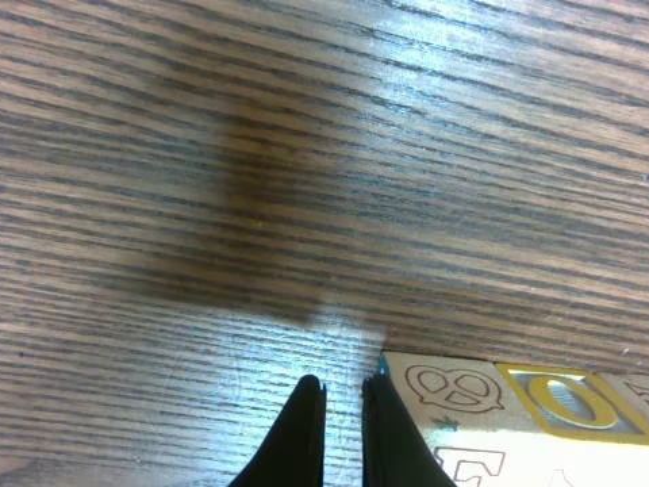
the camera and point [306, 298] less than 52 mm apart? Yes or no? no
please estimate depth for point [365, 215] about 105 mm
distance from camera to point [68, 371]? about 113 mm
